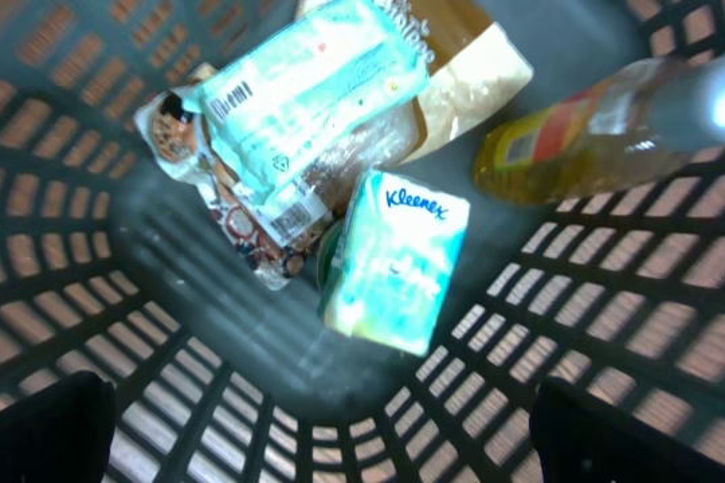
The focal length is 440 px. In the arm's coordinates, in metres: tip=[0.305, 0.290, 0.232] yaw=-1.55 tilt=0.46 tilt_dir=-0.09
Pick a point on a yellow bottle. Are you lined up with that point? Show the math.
Yellow bottle: pixel (622, 134)
Going straight down, the gripper lands at: (294, 290)
Offset right in the picture ≈ 0.131 m
Offset up in the picture ≈ 0.079 m
Picture right, in the arm's axes = (cos(yaw), sin(yaw)) = (cos(-1.55), sin(-1.55)) = (0.021, -1.000)
Picture up, in the arm's axes = (-sin(yaw), cos(yaw)) = (1.000, 0.021)
Move = offset right * picture right + offset up * picture up = 0.131 * (0.021, -1.000) + 0.079 * (1.000, 0.021) = (0.082, -0.129) m
New position = tip + move = (0.305, 0.290) + (0.082, -0.129) = (0.387, 0.161) m
Length of the move = sqrt(0.082^2 + (-0.129)^2) = 0.153 m
Lined up (within 0.02 m)? 0.153 >= 0.02, so no
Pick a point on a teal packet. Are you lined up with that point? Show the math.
Teal packet: pixel (395, 259)
Going straight down, the gripper lands at: (294, 290)
Offset right in the picture ≈ 0.043 m
Offset up in the picture ≈ 0.026 m
Picture right, in the arm's axes = (cos(yaw), sin(yaw)) = (cos(-1.55), sin(-1.55)) = (0.021, -1.000)
Picture up, in the arm's axes = (-sin(yaw), cos(yaw)) = (1.000, 0.021)
Move = offset right * picture right + offset up * picture up = 0.043 * (0.021, -1.000) + 0.026 * (1.000, 0.021) = (0.027, -0.042) m
New position = tip + move = (0.305, 0.290) + (0.027, -0.042) = (0.332, 0.248) m
Length of the move = sqrt(0.027^2 + (-0.042)^2) = 0.050 m
Lined up (within 0.02 m)? 0.050 >= 0.02, so no
